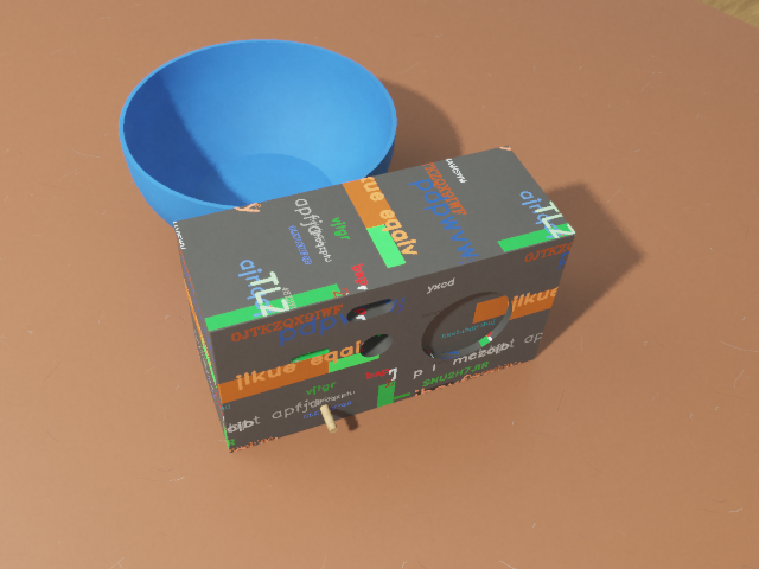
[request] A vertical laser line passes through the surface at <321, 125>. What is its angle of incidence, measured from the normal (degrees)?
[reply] 53
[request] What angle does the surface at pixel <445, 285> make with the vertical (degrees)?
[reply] 0
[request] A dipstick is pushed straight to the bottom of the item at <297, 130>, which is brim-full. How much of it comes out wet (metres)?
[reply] 0.062
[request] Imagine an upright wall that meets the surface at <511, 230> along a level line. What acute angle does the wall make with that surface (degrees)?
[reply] 90
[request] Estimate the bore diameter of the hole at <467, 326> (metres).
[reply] 0.047
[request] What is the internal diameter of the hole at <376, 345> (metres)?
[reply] 0.016
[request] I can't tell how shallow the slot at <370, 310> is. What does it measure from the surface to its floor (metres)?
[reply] 0.006
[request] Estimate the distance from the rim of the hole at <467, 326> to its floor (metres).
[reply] 0.004
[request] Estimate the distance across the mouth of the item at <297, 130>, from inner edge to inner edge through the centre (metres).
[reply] 0.145
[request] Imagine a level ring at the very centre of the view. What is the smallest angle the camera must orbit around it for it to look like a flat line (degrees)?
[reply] 49
